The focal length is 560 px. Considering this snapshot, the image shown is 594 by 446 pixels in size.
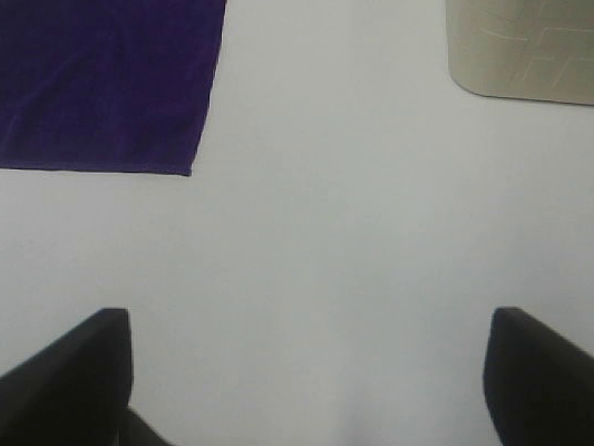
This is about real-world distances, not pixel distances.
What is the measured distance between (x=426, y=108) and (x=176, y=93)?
0.200 metres

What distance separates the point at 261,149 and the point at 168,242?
0.098 metres

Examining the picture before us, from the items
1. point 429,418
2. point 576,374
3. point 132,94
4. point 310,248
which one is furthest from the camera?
point 132,94

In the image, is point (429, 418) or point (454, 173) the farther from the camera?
point (454, 173)

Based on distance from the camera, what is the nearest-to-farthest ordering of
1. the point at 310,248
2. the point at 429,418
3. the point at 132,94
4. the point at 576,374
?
the point at 576,374 < the point at 429,418 < the point at 310,248 < the point at 132,94

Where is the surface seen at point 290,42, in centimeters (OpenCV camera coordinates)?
(-0.6, -15.5, 47.5)

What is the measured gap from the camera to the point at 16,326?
355 mm

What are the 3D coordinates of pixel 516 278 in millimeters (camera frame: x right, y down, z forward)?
(139, 35, 354)

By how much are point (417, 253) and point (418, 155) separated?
0.082 metres

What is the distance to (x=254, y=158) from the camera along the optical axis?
1.362 ft

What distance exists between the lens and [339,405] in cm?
31.8

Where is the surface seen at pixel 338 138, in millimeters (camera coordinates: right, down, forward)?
(31, -64, 418)

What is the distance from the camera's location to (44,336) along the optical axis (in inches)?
13.80

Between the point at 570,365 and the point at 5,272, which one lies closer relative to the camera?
the point at 570,365

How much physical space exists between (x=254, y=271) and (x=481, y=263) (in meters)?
0.147

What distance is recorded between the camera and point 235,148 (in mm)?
421

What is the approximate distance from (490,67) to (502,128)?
4.6 centimetres

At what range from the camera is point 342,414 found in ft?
1.035

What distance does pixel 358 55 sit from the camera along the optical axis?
463 millimetres

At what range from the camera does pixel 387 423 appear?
1.024ft

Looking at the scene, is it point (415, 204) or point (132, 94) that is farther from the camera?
point (132, 94)

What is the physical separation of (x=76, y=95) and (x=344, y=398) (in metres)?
0.318

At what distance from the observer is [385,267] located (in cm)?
36.1
